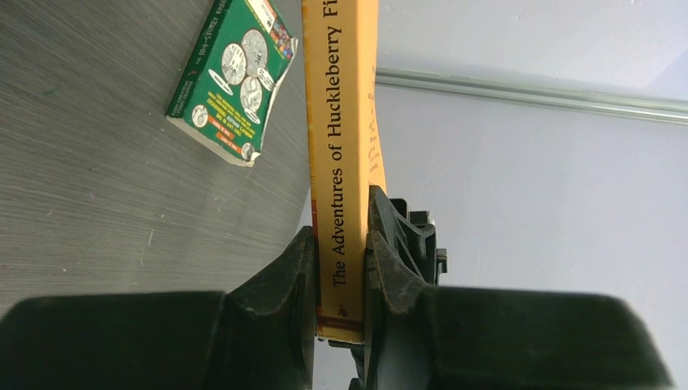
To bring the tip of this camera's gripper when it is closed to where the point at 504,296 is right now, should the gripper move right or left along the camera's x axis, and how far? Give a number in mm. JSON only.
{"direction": "right", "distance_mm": 18}

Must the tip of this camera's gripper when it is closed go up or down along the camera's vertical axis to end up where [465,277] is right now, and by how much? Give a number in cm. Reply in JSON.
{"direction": "down", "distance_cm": 13.4}

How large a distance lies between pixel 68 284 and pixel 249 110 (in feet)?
0.848

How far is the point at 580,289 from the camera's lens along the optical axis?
62.1 centimetres

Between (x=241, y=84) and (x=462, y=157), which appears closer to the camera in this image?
(x=241, y=84)

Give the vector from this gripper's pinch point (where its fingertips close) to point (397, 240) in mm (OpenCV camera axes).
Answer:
(31, 6, 39)

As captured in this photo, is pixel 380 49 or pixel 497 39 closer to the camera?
pixel 497 39

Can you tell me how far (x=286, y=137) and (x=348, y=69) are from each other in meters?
0.515

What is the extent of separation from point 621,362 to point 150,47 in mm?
379

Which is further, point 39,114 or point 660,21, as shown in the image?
point 660,21

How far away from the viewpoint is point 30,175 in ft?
0.809

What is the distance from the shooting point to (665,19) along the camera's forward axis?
0.478m

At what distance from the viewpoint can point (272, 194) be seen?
59.7 centimetres

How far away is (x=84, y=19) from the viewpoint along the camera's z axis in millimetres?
258

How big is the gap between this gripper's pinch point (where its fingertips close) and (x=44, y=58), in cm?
25.1

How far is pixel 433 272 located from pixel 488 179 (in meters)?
0.516

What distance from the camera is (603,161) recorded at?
664 millimetres

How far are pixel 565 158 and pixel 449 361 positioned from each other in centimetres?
77.7

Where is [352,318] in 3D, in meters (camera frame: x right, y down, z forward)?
(0.003, 0.044, 0.128)

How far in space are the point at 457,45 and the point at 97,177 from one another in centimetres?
60.1

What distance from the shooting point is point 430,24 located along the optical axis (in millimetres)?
609

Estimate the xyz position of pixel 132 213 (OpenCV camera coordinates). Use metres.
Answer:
(-0.203, 0.015, 0.335)

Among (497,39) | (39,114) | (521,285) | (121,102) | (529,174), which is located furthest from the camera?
(529,174)

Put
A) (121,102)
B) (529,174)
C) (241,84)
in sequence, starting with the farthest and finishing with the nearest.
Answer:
(529,174), (241,84), (121,102)

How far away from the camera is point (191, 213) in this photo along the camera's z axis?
1.358ft

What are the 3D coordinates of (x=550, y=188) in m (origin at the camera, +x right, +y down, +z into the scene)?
(0.398, -0.016, 0.671)

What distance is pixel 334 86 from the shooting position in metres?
0.107
